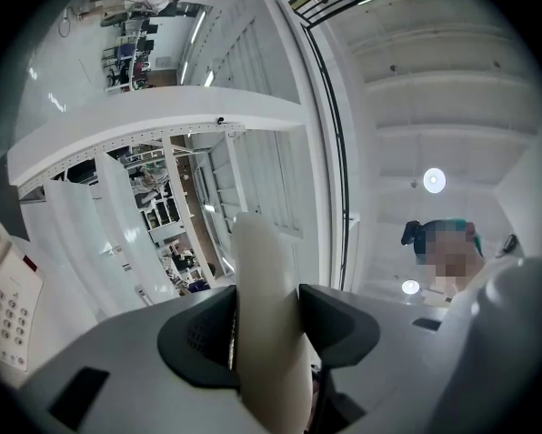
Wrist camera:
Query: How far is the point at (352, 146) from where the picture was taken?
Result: Looks like 2.89 m.
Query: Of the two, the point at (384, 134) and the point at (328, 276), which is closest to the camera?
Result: I'd say the point at (328, 276).
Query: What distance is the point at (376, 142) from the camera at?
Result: Looks like 2.44 m.
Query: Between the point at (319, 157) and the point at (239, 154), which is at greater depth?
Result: The farther one is the point at (239, 154).
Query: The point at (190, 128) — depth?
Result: Its depth is about 0.72 m.
